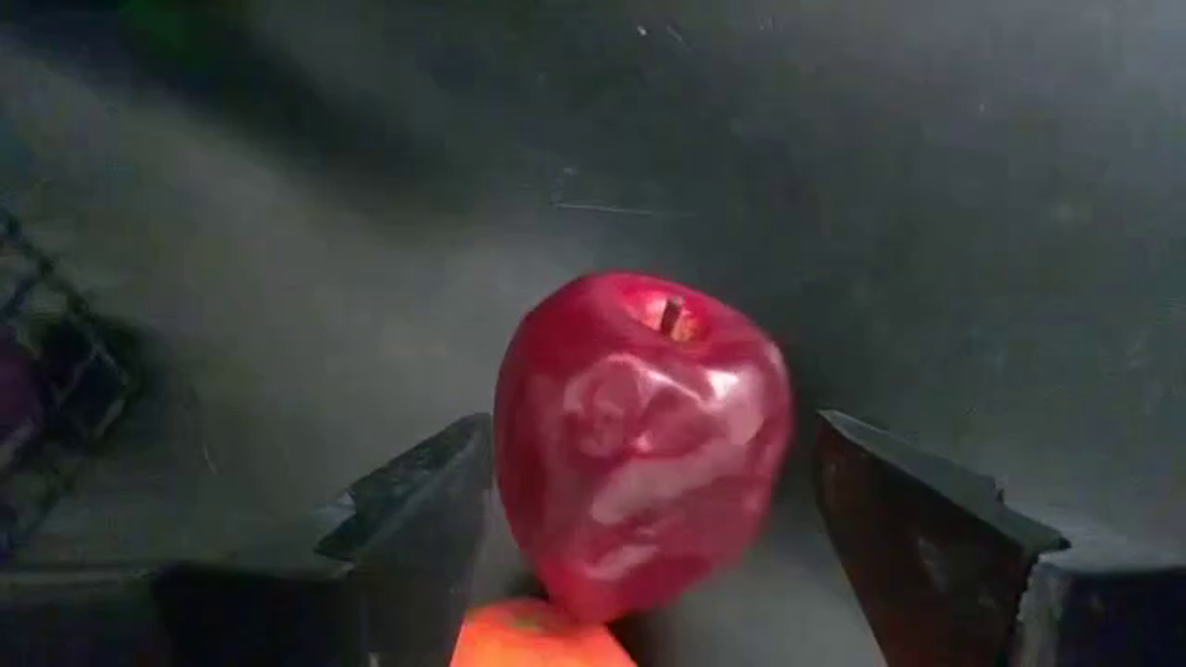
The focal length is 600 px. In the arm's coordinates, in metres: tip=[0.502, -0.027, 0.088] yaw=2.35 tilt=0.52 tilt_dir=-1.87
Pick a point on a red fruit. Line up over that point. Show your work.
Red fruit: pixel (643, 397)
Going straight down, the gripper lands at: (673, 430)
Offset right in the image ≈ -0.006 m
Offset up in the image ≈ 0.006 m
Image right, in the arm's axes = (cos(yaw), sin(yaw)) = (cos(2.35), sin(2.35)) = (-0.703, 0.711)
Image up, in the arm's axes = (-sin(yaw), cos(yaw)) = (-0.711, -0.703)
Move = offset right × image right + offset up × image up = -0.006 × (-0.703, 0.711) + 0.006 × (-0.711, -0.703) = (0.000, -0.008) m
Target = tip + move = (0.502, -0.027) + (0.000, -0.008) = (0.502, -0.035) m
Length of the move = √(0.000² + (-0.008)²) = 0.008 m
Lined up already (within 0.02 m)? 0.008 < 0.02, so yes
